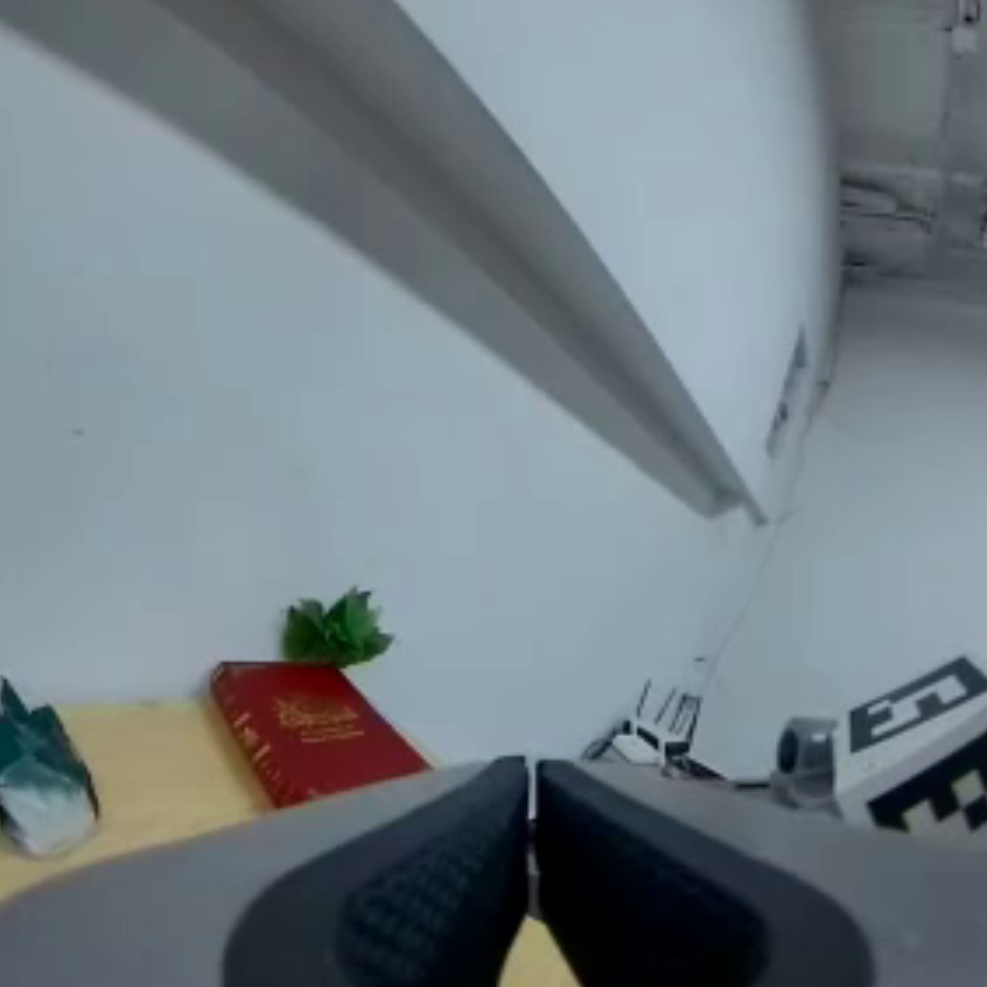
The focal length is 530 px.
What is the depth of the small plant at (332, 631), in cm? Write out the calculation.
Real size ~ 13.8 cm
Opposite edges: (284, 642), (377, 622)
Size in the image = sqrt((377 - 284)**2 + (642 - 622)**2) = 95 px
Depth = focal length * real size / size in the image = 530 * 13.8 / 95 = 77.0 cm
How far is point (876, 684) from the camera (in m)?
2.285
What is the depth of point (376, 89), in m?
0.490
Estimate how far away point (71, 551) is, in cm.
43.5
